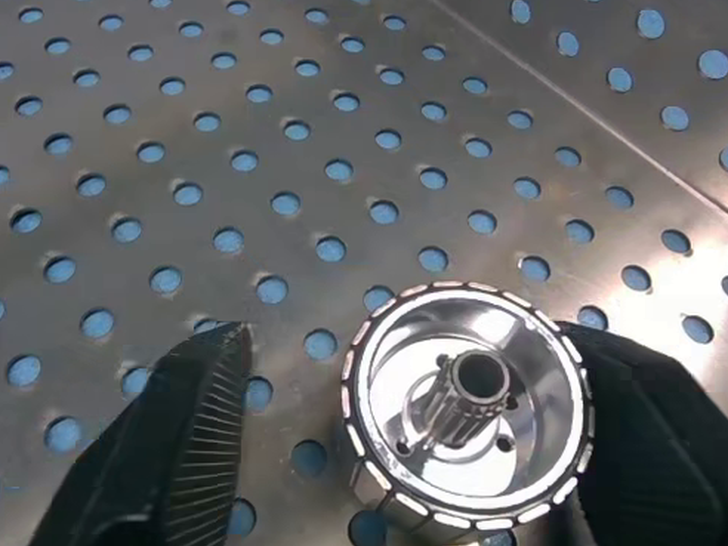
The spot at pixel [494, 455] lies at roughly 0.09 metres from the camera.
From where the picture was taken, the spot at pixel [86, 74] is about 0.16 metres away.
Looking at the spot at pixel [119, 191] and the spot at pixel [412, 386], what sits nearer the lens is the spot at pixel [412, 386].
